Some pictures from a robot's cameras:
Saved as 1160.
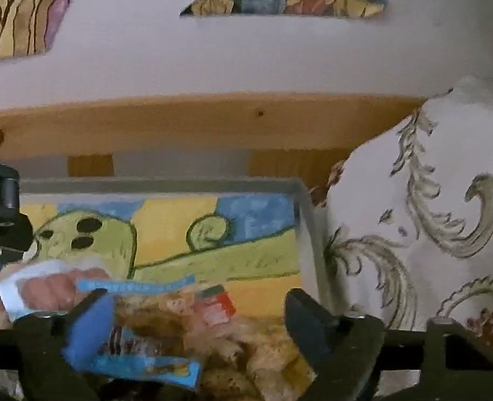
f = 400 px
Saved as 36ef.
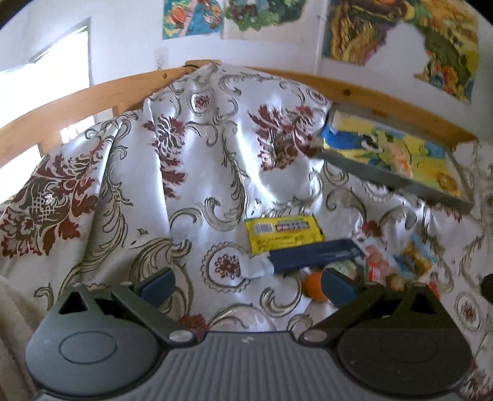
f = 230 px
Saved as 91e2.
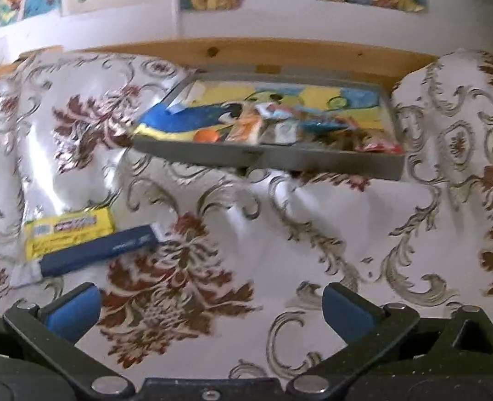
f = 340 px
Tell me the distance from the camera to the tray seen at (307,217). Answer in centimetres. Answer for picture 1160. 30.6 cm.
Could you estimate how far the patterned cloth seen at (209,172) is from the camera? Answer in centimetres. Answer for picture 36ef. 35.1 cm.
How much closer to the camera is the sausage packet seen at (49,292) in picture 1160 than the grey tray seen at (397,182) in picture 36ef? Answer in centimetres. 12.3 cm.
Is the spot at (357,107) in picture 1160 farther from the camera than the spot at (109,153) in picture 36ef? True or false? True.
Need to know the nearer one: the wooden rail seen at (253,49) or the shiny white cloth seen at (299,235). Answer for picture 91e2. The shiny white cloth.
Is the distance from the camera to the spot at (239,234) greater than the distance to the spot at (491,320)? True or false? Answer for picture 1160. True.
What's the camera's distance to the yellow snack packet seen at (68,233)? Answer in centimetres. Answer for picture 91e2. 34.5 cm.
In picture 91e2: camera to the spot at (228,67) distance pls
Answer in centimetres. 63.1 cm.
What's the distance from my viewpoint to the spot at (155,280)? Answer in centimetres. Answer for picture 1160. 28.1 cm.
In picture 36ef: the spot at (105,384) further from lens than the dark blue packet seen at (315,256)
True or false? False.
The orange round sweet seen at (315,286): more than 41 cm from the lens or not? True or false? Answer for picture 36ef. False.
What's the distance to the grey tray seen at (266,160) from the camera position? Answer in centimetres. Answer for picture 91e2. 40.4 cm.
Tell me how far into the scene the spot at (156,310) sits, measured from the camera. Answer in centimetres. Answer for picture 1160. 20.7 cm.
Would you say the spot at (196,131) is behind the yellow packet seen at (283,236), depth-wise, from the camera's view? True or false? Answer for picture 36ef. True.
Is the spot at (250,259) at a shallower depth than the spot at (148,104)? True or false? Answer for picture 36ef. True.
